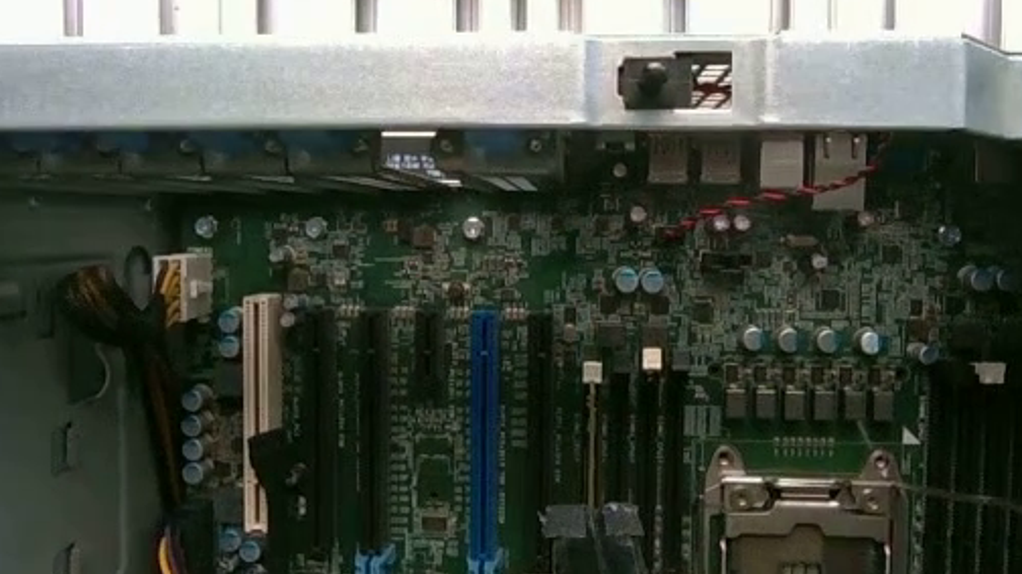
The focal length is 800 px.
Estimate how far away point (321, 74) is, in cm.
14.3
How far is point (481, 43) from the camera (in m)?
0.141
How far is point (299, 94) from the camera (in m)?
0.144
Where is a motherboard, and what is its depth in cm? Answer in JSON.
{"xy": [481, 366], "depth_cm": 28.8}
